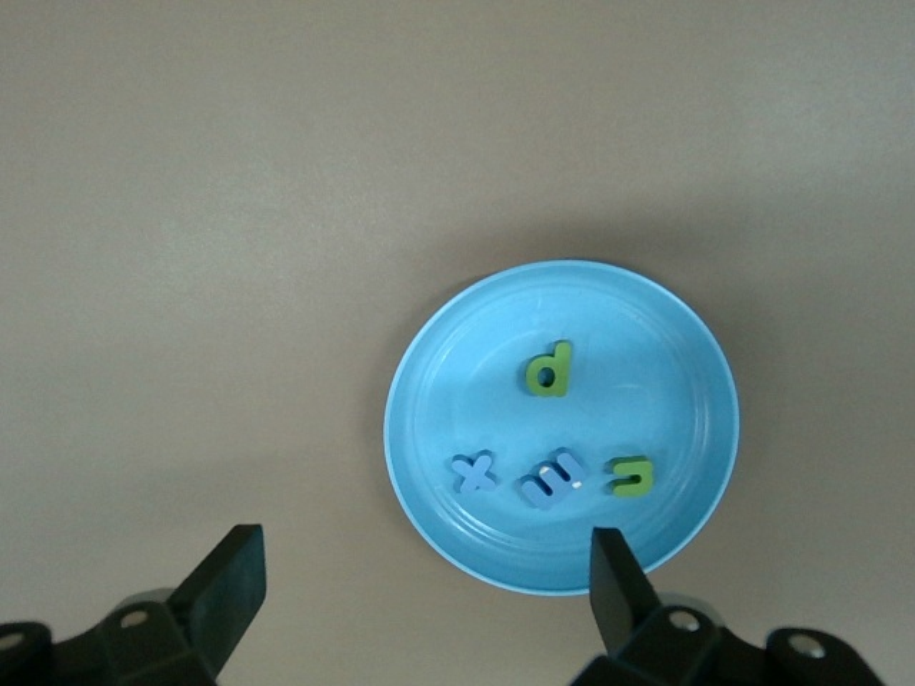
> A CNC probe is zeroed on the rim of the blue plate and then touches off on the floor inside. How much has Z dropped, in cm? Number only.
2.3
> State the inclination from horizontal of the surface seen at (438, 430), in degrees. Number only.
11
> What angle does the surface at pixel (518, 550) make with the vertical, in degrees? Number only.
61
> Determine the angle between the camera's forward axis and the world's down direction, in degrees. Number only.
11
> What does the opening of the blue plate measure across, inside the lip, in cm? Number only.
19.0
